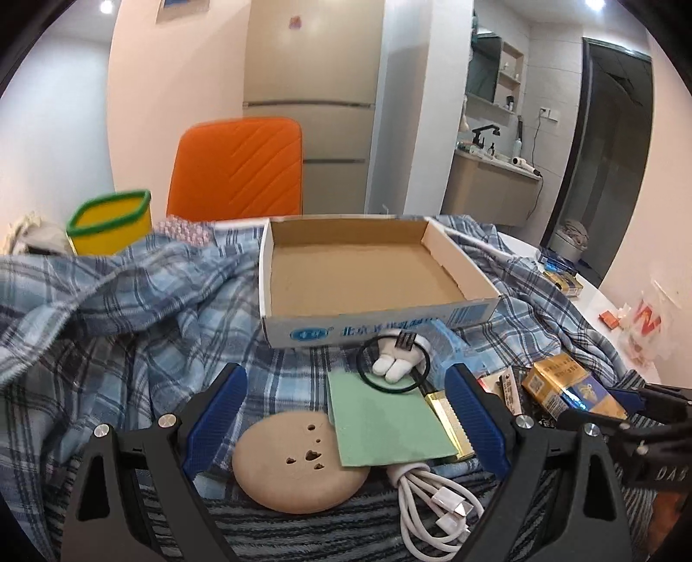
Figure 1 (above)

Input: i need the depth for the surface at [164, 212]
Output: Around 1334 mm.
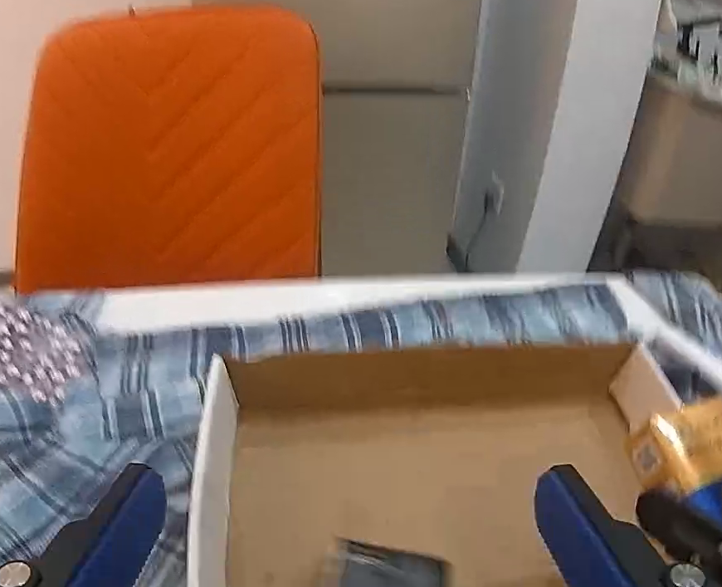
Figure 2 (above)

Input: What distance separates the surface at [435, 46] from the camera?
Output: Around 865 mm.
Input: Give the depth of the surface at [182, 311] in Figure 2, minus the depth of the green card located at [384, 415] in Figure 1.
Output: 174 mm.
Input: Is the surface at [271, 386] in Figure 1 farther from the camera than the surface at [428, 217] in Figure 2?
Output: No.
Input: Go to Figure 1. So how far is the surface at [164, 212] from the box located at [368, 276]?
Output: Around 1617 mm.
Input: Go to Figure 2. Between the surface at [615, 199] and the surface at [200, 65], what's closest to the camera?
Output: The surface at [200, 65].
